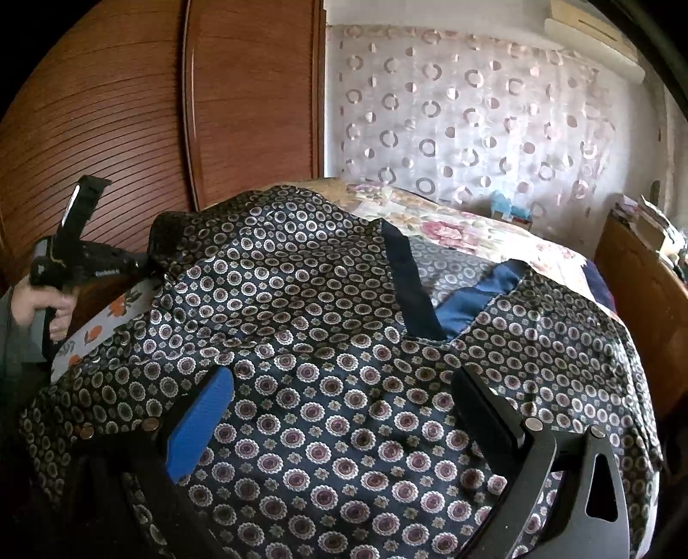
What depth does the camera see the surface at (222, 437) at, in mm? Number only. -> 157
How far back from the lens is the patterned garment at (344, 387), in mm? Number only. -> 198
Depth reading at the surface at (394, 362), in mm? Number only. -> 221
Depth estimate for the surface at (401, 276), please. I need it in mm. Number only. -> 325
More than 300mm between the camera and the surface at (338, 352)? Yes or no? -> no
Find the distance between the surface at (204, 179) and the patterned garment at (344, 387). I need it in mm. Number only. -> 838
